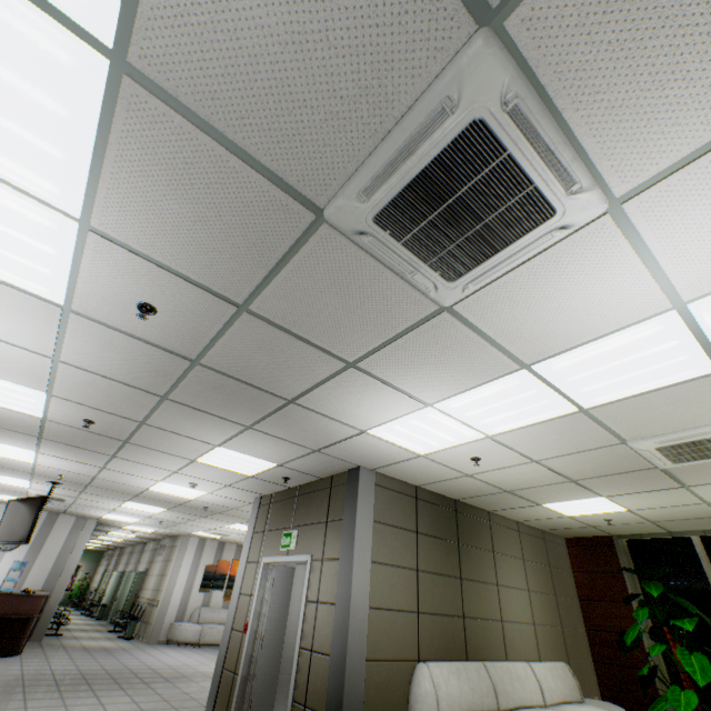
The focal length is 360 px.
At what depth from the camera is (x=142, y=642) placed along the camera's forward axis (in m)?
12.0

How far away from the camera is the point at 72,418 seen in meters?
4.60

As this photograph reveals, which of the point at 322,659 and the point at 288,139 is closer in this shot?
the point at 288,139

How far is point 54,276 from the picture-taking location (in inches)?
96.0

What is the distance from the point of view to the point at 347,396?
3.50 metres

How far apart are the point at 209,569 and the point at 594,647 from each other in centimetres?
1263

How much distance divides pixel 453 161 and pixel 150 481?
7888mm

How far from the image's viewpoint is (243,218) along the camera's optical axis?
6.36 ft

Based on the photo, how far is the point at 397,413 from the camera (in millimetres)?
3723

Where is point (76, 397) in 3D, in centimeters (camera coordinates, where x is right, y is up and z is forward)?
(-318, -47, 405)

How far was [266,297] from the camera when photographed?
2436 millimetres

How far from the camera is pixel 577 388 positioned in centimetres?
304

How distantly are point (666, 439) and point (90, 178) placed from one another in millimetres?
5153

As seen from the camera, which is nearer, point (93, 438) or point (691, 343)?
point (691, 343)

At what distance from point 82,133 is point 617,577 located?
33.7ft

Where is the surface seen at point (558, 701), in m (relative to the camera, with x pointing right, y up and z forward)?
(3.14, -5.36, 5.51)

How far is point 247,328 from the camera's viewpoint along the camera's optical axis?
8.98ft

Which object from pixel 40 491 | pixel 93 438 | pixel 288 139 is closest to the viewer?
pixel 288 139

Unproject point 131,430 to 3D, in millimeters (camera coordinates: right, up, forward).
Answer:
(-3016, -1010, 4789)

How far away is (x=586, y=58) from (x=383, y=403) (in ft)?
9.25

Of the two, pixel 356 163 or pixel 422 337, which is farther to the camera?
pixel 422 337

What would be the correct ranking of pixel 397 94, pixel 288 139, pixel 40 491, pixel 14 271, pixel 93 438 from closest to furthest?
pixel 397 94 < pixel 288 139 < pixel 14 271 < pixel 93 438 < pixel 40 491

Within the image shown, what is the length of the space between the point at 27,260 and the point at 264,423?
2.61m
